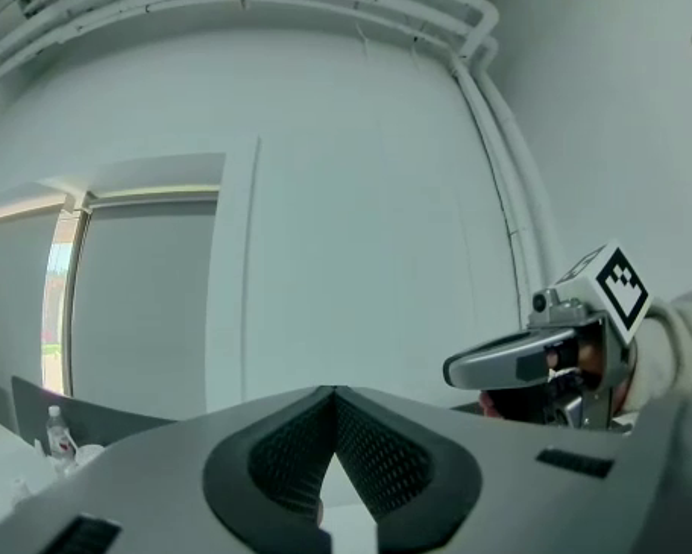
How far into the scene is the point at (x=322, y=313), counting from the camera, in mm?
Approx. 629 millimetres.
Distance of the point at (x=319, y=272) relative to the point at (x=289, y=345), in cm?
Approx. 22.2 centimetres.
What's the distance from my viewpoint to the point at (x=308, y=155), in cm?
Approx. 73.7 centimetres.
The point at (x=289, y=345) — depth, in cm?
Approx. 58.8 centimetres.
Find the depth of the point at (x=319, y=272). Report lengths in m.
Approx. 0.653 metres.
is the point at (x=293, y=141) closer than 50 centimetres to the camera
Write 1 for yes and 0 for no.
0
